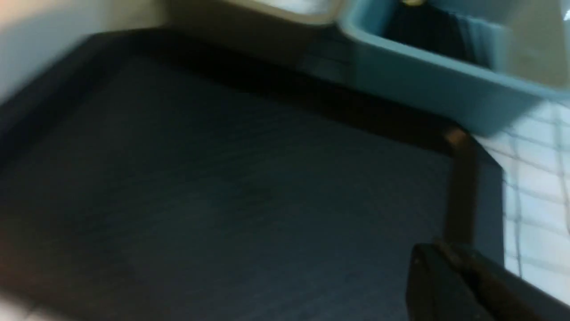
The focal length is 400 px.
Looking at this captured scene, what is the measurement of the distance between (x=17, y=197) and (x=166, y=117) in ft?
0.466

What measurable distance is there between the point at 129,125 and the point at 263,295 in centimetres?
20.8

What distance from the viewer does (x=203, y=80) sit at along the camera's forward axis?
431 mm

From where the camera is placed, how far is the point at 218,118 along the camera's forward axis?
15.85 inches

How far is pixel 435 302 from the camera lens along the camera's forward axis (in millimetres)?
88

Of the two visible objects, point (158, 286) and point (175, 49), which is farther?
point (175, 49)

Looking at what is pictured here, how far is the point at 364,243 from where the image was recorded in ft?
1.089

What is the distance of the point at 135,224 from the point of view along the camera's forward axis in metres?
0.325

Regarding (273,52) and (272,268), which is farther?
(273,52)

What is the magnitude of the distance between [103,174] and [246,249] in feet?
0.471

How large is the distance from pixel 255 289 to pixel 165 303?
0.064 m

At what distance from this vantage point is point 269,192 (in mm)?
355

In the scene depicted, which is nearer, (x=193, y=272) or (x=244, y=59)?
(x=193, y=272)

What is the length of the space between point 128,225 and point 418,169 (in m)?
0.264

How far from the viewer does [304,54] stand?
418mm

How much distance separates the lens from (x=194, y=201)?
1.127 ft

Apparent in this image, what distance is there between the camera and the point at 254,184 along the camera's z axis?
0.359 metres

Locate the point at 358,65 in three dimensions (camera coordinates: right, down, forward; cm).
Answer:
(7.2, -9.9, 39.6)

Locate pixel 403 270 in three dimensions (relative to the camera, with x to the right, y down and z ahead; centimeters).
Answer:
(9.4, 8.3, 32.0)

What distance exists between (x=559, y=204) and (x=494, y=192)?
91mm

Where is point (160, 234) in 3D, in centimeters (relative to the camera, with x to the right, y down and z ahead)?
(-9.9, 5.4, 32.2)
